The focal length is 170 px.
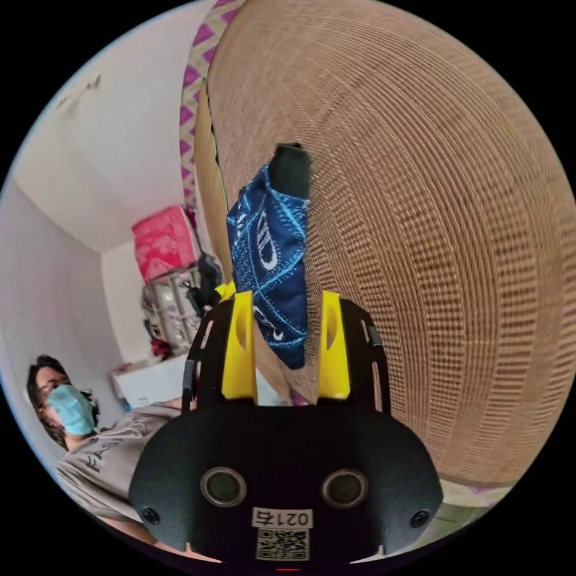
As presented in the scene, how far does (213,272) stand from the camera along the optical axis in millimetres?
879

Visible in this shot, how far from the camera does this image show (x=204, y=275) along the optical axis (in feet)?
2.89

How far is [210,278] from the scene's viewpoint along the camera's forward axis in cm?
88.6

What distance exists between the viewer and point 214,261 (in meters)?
0.87
